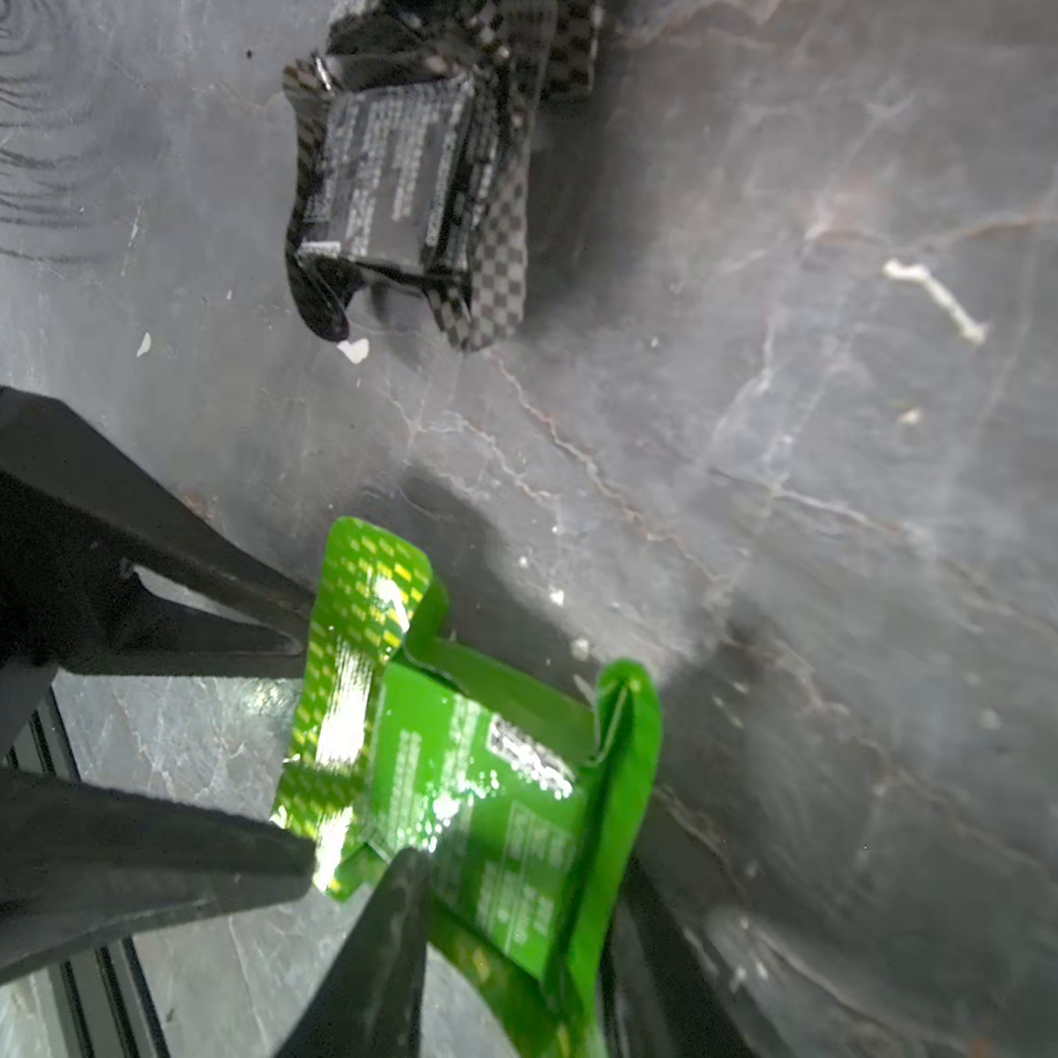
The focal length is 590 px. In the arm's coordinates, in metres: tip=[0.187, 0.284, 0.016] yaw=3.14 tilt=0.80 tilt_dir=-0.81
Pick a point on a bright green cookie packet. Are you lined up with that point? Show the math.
Bright green cookie packet: at (475, 780)
Spot straight below the gripper: (517, 864)
Error right in the picture ≈ -0.002 m
Error up in the picture ≈ 0.014 m
Picture right, in the arm's axes = (cos(yaw), sin(yaw)) = (cos(3.14), sin(3.14)) = (-1.000, 0.002)
Picture up, in the arm's axes = (-sin(yaw), cos(yaw)) = (-0.002, -1.000)
Move = error right × picture right + error up × picture up = -0.002 × (-1.000, 0.002) + 0.014 × (-0.002, -1.000) = (0.002, -0.014) m
New position = tip + move = (0.187, 0.284) + (0.002, -0.014) = (0.189, 0.270) m
Length of the move = √(0.002² + (-0.014)²) = 0.014 m
Lined up (within 0.02 m)? 0.014 < 0.02, so yes
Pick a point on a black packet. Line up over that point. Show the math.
Black packet: at (410, 185)
Spot straight below the gripper: (517, 864)
Error right in the picture ≈ -0.021 m
Error up in the picture ≈ 0.111 m
Picture right, in the arm's axes = (cos(yaw), sin(yaw)) = (cos(3.14), sin(3.14)) = (-1.000, 0.002)
Picture up, in the arm's axes = (-sin(yaw), cos(yaw)) = (-0.002, -1.000)
Move = error right × picture right + error up × picture up = -0.021 × (-1.000, 0.002) + 0.111 × (-0.002, -1.000) = (0.021, -0.111) m
New position = tip + move = (0.187, 0.284) + (0.021, -0.111) = (0.208, 0.173) m
Length of the move = √(0.021² + (-0.111)²) = 0.113 m
Lined up before moving (within 0.02 m)? 0.113 ≥ 0.02, so no
